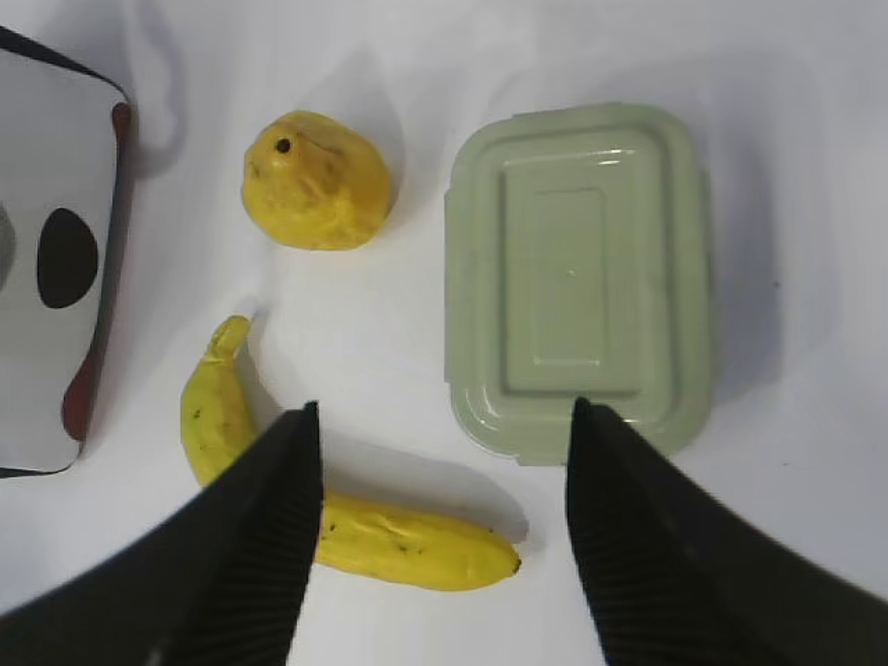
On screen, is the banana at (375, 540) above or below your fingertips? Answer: below
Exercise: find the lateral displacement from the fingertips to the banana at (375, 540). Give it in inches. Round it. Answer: left: 1 in
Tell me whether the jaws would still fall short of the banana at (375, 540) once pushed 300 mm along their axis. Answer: no
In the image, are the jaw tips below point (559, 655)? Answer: no
